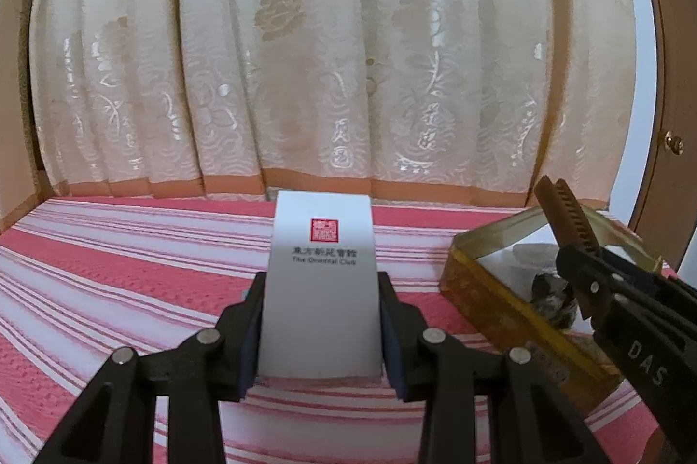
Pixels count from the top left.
Sharing only one half of the picture, left or right, which half would mostly show the golden tin tray near (483, 290)?
(A) right
(B) left
(A) right
If this photo were flipped top-to-bottom, on which side would the striped cloth near (88, 286) appear, right or left?
(A) left
(B) right
(A) left
